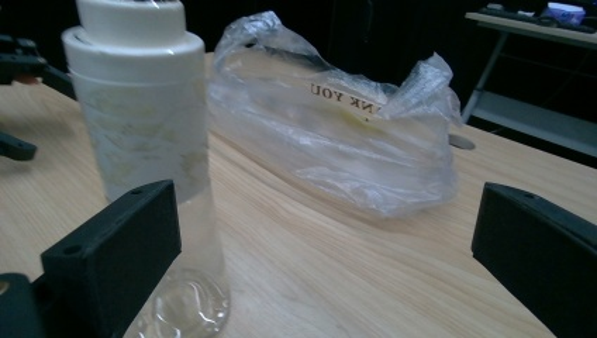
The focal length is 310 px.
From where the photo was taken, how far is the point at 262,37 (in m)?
0.38

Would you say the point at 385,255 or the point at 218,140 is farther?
the point at 218,140

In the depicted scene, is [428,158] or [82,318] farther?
[428,158]

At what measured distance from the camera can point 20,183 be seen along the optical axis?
27.2 cm

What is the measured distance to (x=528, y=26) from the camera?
1.24 m

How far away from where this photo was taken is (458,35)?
178.9cm

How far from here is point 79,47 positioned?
92mm

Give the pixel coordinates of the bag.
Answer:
(338, 134)

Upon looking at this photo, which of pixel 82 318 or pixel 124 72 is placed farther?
pixel 124 72

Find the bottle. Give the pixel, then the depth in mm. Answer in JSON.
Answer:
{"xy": [147, 161], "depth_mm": 111}

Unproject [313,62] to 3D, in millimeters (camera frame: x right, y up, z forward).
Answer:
(25, 172, 495)

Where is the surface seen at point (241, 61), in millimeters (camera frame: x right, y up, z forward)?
(-85, 163, 462)

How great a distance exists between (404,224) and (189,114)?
9.55 inches

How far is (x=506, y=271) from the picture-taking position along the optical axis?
0.262 ft

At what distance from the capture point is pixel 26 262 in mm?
210

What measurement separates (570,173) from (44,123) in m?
0.70

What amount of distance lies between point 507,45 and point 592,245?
6.339ft

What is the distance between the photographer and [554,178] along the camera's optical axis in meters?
0.42

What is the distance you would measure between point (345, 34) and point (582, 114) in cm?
126.4
